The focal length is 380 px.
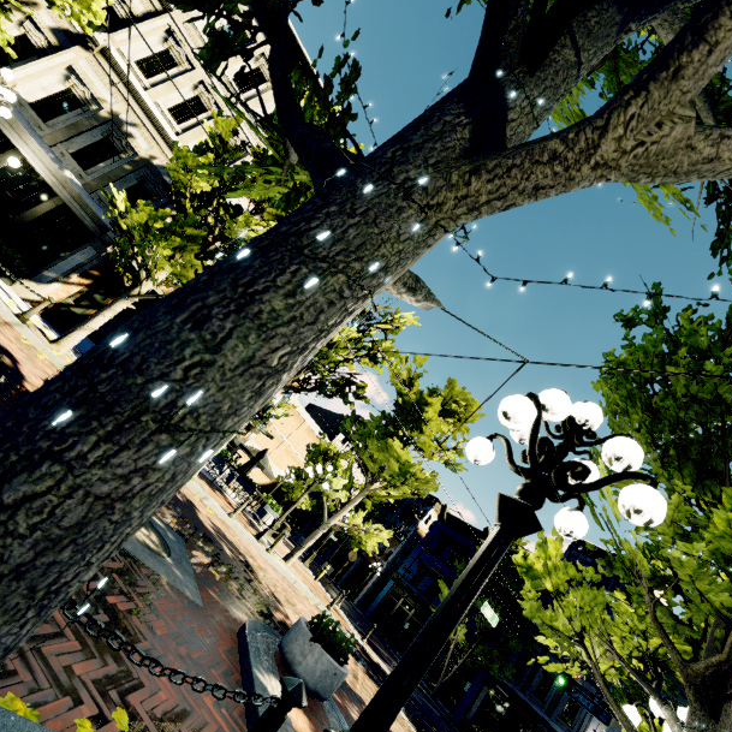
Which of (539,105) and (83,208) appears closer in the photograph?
(539,105)

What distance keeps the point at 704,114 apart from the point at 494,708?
3019 cm

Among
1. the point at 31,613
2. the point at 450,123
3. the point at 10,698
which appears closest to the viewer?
the point at 31,613

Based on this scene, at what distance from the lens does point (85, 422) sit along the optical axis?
2.04ft

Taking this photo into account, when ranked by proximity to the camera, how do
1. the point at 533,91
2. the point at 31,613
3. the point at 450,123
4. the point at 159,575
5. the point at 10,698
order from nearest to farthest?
the point at 31,613 < the point at 450,123 < the point at 533,91 < the point at 10,698 < the point at 159,575

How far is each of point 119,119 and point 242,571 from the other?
15.2 m

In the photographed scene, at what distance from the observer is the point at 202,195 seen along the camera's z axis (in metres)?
11.6

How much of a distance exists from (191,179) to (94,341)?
615 inches

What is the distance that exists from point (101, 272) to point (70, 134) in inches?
174

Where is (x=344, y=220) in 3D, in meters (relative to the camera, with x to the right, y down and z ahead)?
(-0.05, -0.33, 0.88)

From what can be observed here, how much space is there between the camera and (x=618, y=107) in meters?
0.81

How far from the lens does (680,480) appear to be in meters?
4.59

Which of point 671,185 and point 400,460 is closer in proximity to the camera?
point 671,185

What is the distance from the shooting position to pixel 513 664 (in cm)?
2384

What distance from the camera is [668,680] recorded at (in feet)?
25.5

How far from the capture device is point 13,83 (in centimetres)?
1195

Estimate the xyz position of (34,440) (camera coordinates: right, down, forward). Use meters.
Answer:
(-0.53, 0.12, 0.61)

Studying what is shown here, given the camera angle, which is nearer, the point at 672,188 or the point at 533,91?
the point at 533,91

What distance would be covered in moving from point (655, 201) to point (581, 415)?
1.93 metres

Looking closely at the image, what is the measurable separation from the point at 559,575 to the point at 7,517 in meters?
6.03

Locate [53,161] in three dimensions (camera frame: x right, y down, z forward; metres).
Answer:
(-10.02, -6.53, 12.39)

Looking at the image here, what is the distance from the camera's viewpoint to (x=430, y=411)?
1500cm

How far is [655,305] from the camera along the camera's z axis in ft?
18.8
